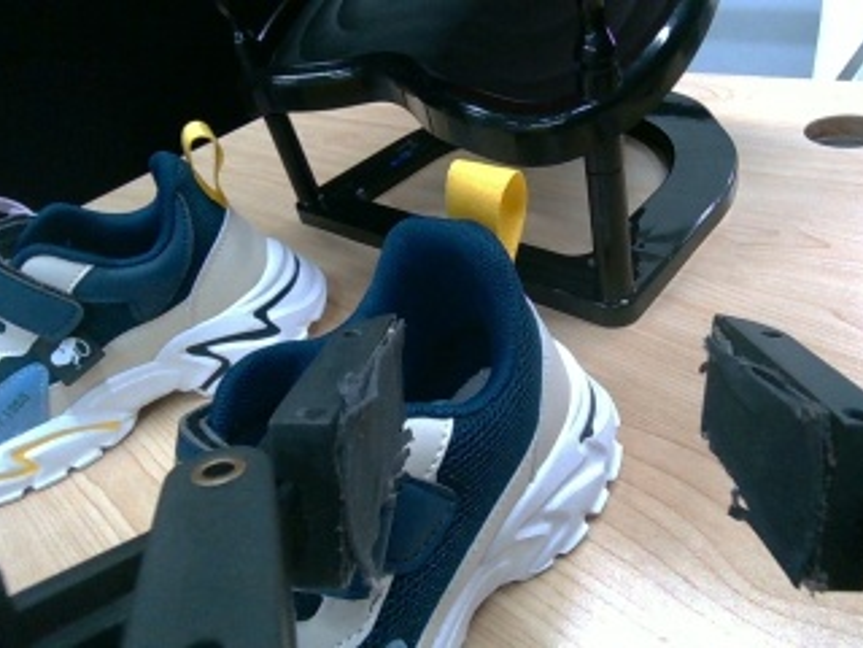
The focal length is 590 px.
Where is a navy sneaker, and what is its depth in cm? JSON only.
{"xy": [128, 301], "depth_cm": 25.0}
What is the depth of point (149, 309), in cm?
25.6
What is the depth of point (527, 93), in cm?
22.7
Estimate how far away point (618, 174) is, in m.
0.23
